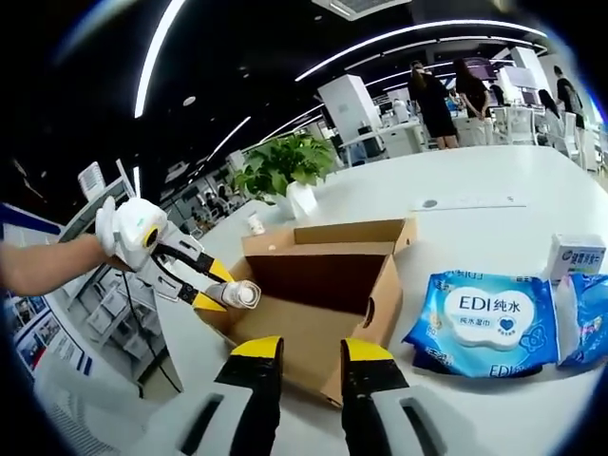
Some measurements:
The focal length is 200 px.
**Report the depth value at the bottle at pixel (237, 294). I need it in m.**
Somewhere near 0.204 m.

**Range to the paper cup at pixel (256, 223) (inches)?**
Close to 30.1 in.

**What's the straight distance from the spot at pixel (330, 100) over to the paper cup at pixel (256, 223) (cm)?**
I'd say 554.1 cm.

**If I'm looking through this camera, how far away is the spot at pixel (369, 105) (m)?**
The camera is 4.442 m from the spot at pixel (369, 105).

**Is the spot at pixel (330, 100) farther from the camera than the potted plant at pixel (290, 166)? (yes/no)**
Yes.

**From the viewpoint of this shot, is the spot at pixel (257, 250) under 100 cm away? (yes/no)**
Yes.

